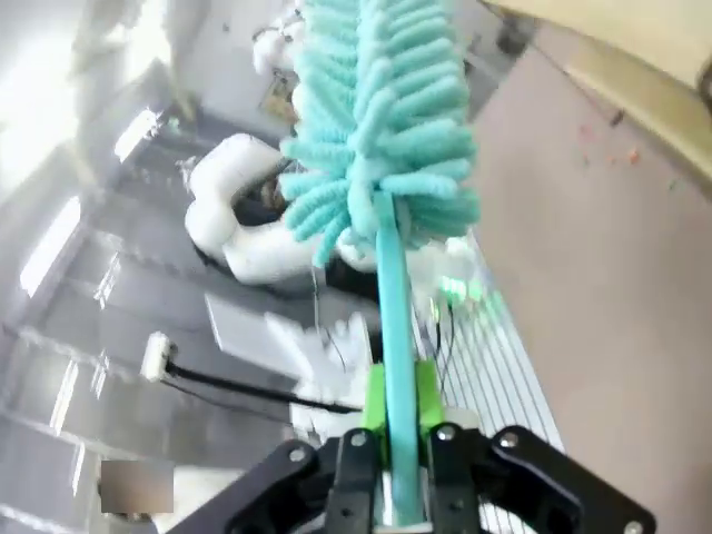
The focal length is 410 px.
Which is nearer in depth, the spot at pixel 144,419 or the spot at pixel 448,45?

The spot at pixel 448,45

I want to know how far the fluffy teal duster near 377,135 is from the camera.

Approximately 14.2 centimetres

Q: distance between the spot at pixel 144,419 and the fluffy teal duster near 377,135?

Approximately 295.5 centimetres

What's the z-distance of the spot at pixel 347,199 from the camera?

Approximately 15.6 centimetres

